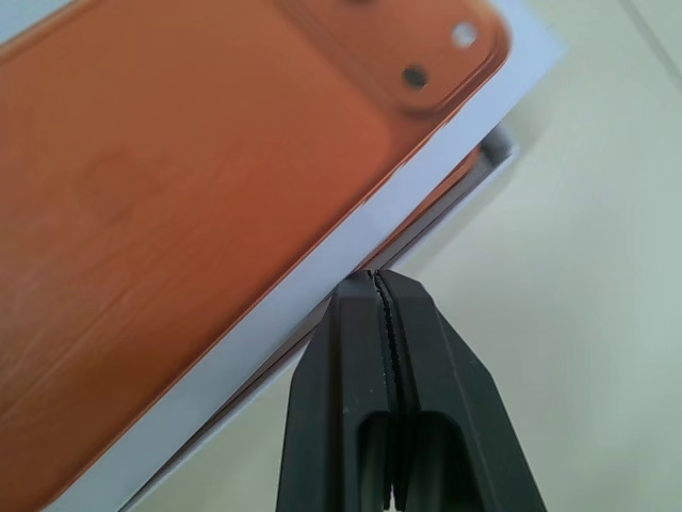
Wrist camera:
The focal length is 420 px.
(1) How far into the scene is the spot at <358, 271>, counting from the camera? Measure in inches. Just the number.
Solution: 3.8
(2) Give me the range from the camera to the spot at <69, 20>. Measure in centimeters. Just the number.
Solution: 9.5
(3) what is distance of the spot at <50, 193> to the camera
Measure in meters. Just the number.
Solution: 0.088
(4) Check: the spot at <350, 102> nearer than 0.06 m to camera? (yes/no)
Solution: no
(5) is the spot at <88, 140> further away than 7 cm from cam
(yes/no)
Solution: yes
